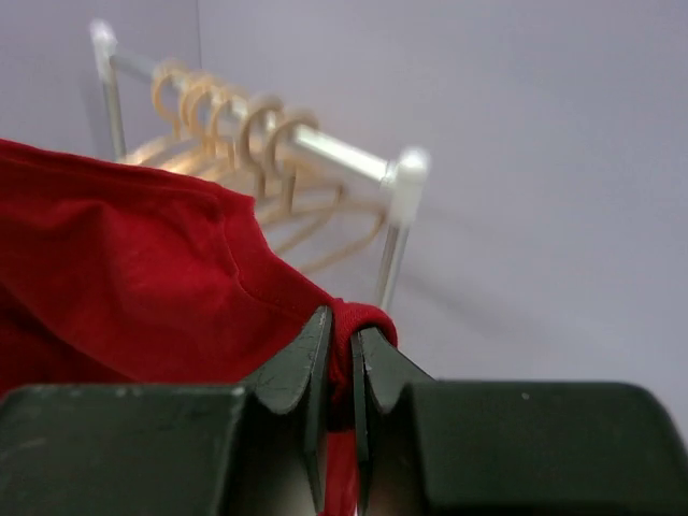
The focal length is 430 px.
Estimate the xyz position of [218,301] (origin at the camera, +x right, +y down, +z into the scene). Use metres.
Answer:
(-0.062, 0.023, 0.215)

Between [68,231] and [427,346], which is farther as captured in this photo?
[427,346]

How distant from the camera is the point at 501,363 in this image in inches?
24.79

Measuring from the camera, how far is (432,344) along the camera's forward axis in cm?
70.5

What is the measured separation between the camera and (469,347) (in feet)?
2.159

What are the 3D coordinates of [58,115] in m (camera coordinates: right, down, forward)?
(-0.433, -0.217, 0.644)

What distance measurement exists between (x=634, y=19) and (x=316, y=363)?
0.468 meters

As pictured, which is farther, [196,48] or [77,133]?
[196,48]

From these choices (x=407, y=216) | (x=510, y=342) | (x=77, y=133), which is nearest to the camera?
(x=407, y=216)

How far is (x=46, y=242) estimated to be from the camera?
0.755 feet

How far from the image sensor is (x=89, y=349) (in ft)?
0.744

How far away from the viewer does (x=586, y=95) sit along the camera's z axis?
0.432 m

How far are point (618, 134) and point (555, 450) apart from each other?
499 millimetres

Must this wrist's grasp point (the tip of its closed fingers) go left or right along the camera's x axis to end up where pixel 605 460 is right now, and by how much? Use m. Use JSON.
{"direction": "right", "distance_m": 0.019}

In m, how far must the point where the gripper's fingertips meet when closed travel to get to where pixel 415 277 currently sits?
0.538

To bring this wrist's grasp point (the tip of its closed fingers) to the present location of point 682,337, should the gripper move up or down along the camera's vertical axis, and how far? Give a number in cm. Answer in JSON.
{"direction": "down", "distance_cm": 6.7}

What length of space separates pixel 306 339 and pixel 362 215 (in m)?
0.590

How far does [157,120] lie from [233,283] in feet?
2.234

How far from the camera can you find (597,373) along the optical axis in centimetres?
53.8

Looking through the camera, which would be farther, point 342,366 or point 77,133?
point 77,133

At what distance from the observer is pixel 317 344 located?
0.336ft

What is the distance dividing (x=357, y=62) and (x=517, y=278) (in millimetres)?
367

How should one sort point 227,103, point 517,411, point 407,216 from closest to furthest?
point 517,411, point 407,216, point 227,103

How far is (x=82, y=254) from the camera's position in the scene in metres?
0.232

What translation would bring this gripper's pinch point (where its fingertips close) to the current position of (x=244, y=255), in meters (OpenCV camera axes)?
(-0.048, -0.021, 0.062)

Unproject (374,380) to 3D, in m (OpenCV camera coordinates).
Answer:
(0.007, 0.024, 0.082)

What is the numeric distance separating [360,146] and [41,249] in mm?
478
